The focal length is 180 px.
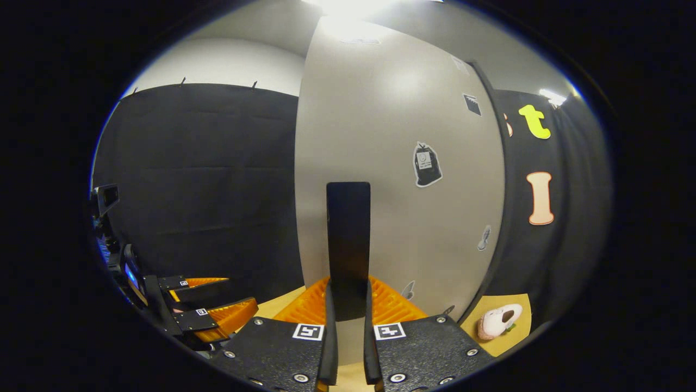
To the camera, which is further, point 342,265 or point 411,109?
point 411,109

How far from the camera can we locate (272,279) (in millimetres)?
846

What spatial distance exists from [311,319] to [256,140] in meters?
0.91

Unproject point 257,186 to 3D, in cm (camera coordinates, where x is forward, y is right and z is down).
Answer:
(80.0, -46.7, -7.9)

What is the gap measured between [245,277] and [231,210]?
42.2 cm

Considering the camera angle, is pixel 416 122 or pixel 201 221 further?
pixel 201 221

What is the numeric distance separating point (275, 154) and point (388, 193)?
33.25 inches

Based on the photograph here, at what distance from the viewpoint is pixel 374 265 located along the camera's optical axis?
0.539 ft

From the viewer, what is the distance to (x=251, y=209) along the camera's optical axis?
30.92 inches

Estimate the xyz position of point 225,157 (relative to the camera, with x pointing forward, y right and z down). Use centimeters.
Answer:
(67.2, -60.7, -24.0)

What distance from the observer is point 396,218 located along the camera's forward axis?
0.537 feet

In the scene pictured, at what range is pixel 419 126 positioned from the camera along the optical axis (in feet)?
0.53

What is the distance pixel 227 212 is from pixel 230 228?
9.2 cm

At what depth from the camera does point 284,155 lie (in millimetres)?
868

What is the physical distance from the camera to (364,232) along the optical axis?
12.4 cm

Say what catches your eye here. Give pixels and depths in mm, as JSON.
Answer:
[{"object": "vertical black handle", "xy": [348, 239], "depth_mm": 122}]

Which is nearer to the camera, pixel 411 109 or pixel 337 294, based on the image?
pixel 337 294

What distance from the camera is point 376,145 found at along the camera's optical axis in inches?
6.37
